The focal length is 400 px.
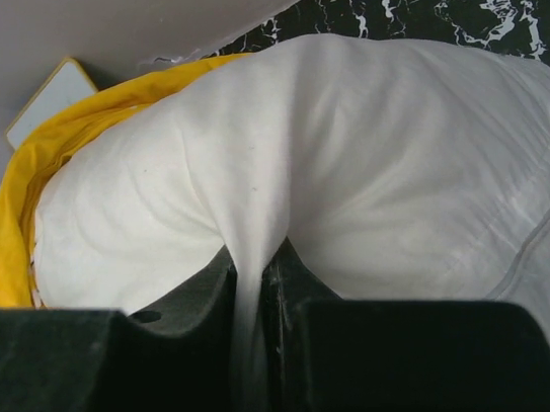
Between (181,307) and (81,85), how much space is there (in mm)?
694

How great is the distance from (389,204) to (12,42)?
67.5cm

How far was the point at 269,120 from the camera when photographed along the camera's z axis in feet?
0.468

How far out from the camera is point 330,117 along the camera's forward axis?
148 millimetres

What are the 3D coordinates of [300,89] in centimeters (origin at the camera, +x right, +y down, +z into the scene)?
(1.0, -4.4, 14.8)

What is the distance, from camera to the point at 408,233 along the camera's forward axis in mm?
158

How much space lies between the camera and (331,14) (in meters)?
0.490

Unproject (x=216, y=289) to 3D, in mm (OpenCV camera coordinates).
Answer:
(-13, 19, 90)

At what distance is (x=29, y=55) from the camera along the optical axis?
63.6 cm

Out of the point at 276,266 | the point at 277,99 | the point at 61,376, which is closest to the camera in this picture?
the point at 61,376

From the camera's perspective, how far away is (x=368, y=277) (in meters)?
0.150

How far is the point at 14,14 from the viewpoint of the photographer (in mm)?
538

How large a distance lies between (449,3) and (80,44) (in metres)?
0.532

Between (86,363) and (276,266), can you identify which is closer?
(86,363)

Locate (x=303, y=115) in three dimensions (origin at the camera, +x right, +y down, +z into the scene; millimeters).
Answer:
(10, -33, 146)

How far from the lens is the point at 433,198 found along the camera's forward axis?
0.535 ft

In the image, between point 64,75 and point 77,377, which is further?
point 64,75

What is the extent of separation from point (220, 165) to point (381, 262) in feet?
0.233

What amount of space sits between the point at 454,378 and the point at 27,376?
36 mm

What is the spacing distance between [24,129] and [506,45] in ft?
2.667

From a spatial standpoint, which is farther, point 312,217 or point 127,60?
point 127,60

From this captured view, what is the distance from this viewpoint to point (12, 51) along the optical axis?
0.620 meters

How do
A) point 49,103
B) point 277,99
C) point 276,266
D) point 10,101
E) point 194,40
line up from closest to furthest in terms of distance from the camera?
point 276,266
point 277,99
point 194,40
point 49,103
point 10,101
